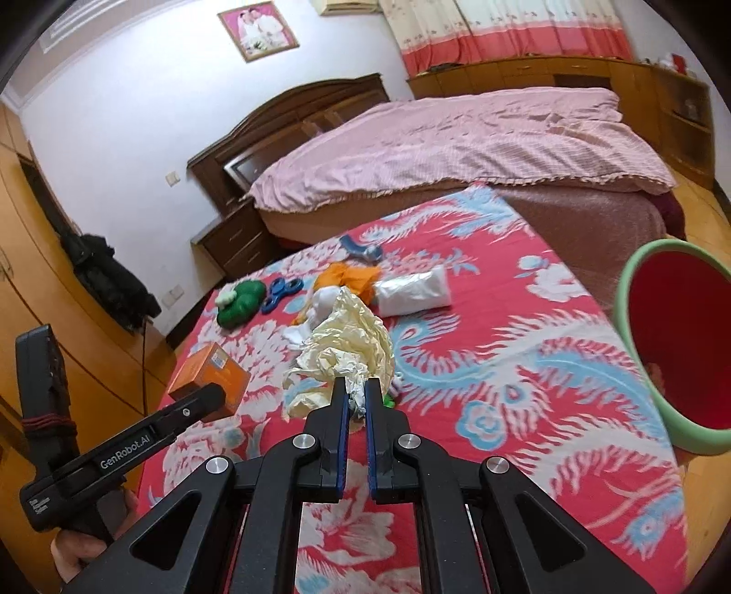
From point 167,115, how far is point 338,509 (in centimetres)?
225.9

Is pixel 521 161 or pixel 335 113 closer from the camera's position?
pixel 521 161

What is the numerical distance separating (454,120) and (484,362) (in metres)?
1.334

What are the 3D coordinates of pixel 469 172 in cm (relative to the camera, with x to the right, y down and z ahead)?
(28.5, -36.4, 62.8)

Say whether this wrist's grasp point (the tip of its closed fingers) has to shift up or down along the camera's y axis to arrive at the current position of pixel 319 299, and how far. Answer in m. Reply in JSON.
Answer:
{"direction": "up", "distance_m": 0.048}

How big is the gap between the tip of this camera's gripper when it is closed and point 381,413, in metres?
0.041

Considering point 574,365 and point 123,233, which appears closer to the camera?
point 574,365

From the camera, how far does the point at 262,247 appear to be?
1.700m

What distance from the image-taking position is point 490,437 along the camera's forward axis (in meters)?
0.155

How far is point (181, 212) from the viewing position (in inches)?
61.65

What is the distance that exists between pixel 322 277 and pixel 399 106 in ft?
7.831

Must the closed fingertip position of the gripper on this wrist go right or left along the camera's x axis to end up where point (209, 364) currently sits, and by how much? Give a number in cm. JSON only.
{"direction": "left", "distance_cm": 11.3}

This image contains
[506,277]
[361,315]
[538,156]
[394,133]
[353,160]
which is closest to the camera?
[361,315]

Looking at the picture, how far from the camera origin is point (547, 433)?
0.137 metres

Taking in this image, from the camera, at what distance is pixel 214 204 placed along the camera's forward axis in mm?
1707

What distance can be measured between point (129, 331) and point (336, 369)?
1552mm

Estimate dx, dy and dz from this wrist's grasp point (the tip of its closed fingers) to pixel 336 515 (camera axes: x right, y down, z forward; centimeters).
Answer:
(-1.7, 10.4, 3.0)

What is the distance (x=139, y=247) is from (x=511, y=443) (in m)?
2.084

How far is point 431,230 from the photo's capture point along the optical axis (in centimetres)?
35.3

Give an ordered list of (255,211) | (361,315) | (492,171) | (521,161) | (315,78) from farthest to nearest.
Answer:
(315,78), (255,211), (492,171), (521,161), (361,315)

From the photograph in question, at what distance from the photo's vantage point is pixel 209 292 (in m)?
1.860

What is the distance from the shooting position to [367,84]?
6.890 feet

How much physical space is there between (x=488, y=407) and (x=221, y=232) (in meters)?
1.700

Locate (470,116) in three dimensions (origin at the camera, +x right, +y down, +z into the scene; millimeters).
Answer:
(530, -933, 1030)

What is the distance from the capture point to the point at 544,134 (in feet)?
1.697

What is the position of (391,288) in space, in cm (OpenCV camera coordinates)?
(2.9, -2.2, 25.6)

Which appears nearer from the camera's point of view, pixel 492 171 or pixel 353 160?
pixel 492 171
